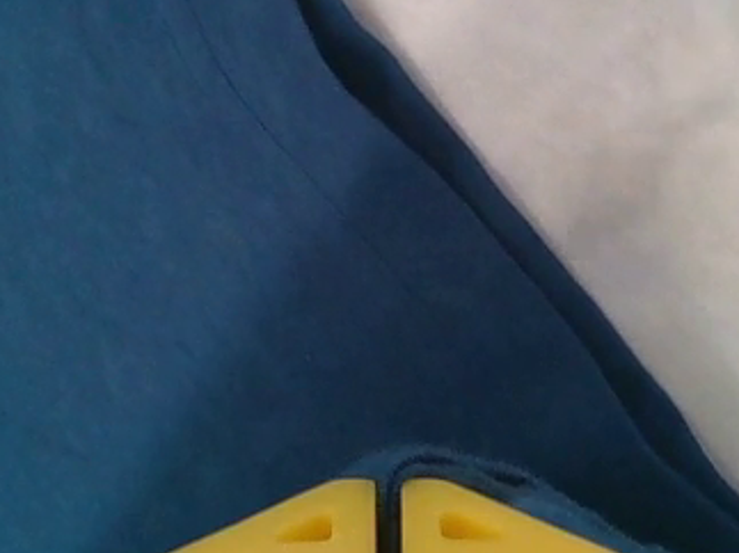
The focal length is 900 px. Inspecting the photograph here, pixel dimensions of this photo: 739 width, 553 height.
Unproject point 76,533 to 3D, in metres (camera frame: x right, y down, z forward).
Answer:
(-0.068, 0.059, 0.214)

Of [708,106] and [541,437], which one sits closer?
[708,106]

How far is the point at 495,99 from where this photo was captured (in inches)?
5.54

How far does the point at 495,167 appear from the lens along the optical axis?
0.474 feet

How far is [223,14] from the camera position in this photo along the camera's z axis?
0.15m

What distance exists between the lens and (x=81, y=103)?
17.7 cm

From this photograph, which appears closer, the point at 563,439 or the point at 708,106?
the point at 708,106

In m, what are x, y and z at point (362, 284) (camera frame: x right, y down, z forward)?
(-0.001, 0.001, 0.161)

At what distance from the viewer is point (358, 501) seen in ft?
0.28

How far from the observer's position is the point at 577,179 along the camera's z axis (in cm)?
13.9

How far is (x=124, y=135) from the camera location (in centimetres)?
17.5

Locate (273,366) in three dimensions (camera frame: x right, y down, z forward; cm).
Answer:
(-1.8, 1.7, 17.5)

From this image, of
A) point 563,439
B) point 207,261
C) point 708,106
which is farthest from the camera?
point 207,261

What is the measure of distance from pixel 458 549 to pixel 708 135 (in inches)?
3.14

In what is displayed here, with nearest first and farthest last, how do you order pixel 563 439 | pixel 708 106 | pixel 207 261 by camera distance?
pixel 708 106 < pixel 563 439 < pixel 207 261

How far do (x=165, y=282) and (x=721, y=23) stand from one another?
0.11 m

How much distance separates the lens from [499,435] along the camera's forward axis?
0.15 metres

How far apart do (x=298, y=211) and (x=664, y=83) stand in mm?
67

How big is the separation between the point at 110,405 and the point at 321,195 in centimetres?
7.4

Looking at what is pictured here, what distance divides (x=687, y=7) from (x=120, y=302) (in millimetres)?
124

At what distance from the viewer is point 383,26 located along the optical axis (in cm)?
14.5

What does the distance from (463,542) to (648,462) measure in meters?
0.07
